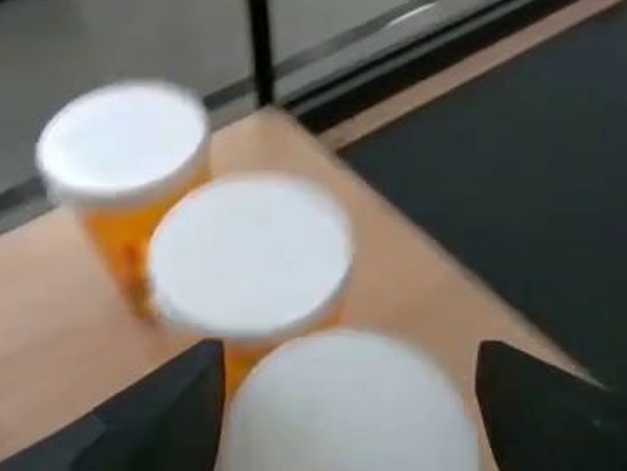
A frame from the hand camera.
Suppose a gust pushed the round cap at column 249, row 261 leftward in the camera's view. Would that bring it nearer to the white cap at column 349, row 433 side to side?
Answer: no
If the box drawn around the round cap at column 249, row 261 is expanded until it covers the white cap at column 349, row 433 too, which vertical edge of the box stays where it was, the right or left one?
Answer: left
